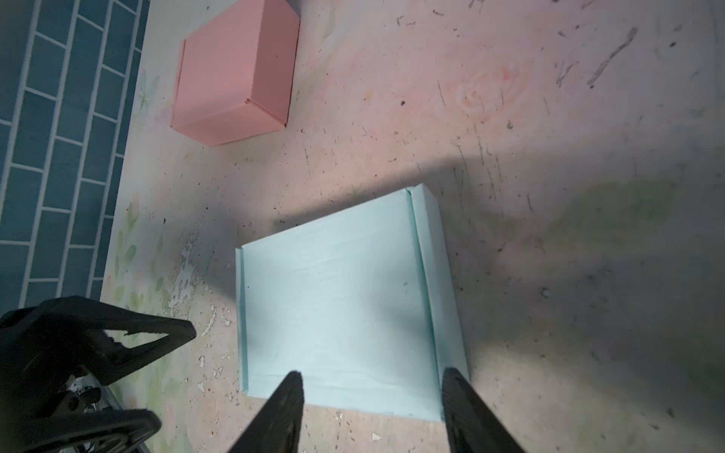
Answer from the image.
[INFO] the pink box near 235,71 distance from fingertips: 26.5 cm
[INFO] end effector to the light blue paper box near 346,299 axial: 5.3 cm
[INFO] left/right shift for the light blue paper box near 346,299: 1.1 cm to the left
